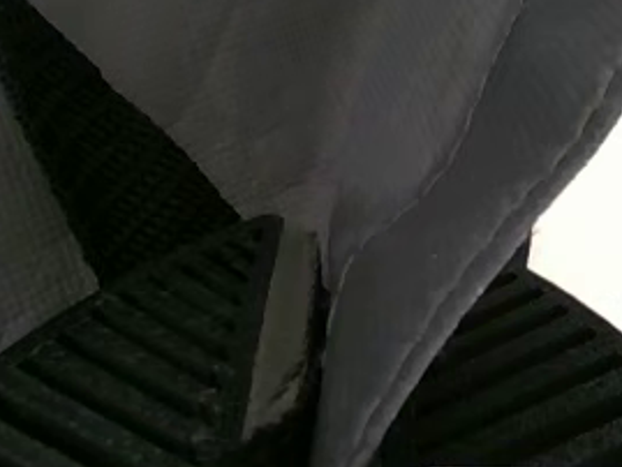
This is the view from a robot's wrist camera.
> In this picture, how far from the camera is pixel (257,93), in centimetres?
21.9 centimetres
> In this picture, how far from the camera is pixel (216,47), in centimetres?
22.2 centimetres
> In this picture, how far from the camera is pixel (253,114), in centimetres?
21.8 centimetres
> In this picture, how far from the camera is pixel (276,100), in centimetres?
21.8 centimetres
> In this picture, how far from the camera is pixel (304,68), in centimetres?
21.7 centimetres
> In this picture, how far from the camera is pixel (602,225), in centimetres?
41.3 centimetres
